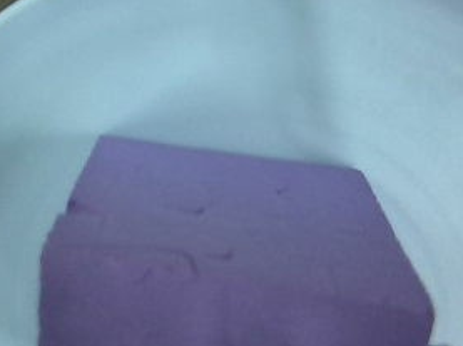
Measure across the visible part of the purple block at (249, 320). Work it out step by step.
Actual span ≈ 6.2 cm
Edge pixels: (38, 312), (429, 328)
Span in pixels = √((429 − 38)² + (328 − 312)²) = 391 px
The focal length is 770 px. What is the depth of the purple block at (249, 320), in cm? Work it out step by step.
Depth = focal length × actual span / span in pixels = 770 × 6.2 / 391 = 12.2 cm
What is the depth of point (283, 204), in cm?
15.2
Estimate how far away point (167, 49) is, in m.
0.170
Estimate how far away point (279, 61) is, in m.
0.169
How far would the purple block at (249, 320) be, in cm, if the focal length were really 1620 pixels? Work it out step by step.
Depth = focal length × actual span / span in pixels = 1620 × 6.2 / 391 = 25.7 cm
